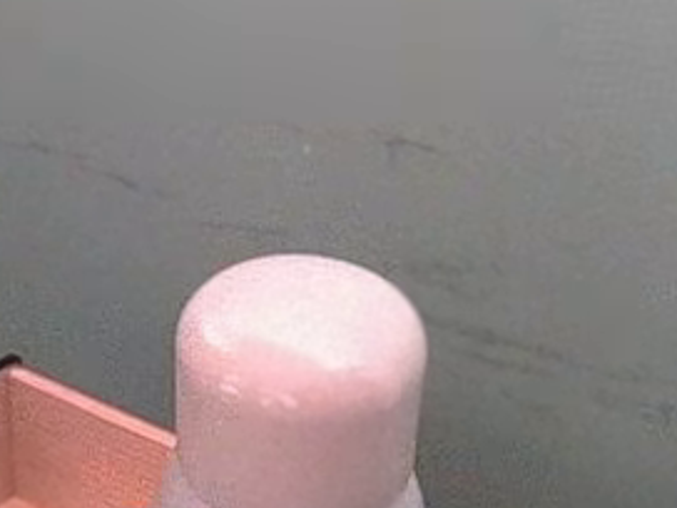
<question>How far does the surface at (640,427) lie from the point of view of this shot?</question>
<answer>12.3 inches</answer>
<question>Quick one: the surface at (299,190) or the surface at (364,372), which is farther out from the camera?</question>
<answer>the surface at (299,190)</answer>
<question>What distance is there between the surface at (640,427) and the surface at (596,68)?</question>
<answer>4.4 inches</answer>
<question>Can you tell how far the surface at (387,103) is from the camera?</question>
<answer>12.7 inches</answer>
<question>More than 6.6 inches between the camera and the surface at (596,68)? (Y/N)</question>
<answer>Y</answer>
